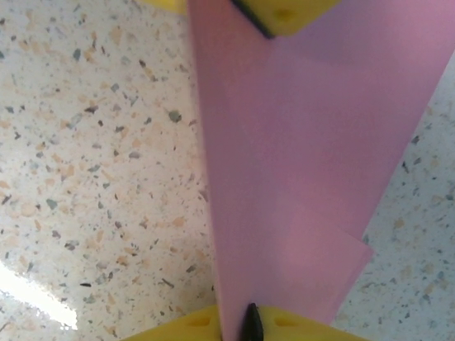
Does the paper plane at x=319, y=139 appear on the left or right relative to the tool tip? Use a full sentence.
The paper plane at x=319, y=139 lies to the gripper's right.
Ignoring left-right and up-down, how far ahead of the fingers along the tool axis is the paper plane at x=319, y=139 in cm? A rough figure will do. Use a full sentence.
Projected onto the approach axis, the distance from the fingertips to the paper plane at x=319, y=139 comes to 3 cm.
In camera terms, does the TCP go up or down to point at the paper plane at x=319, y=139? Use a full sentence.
For pointing at the paper plane at x=319, y=139, the required shift in the wrist image is up.
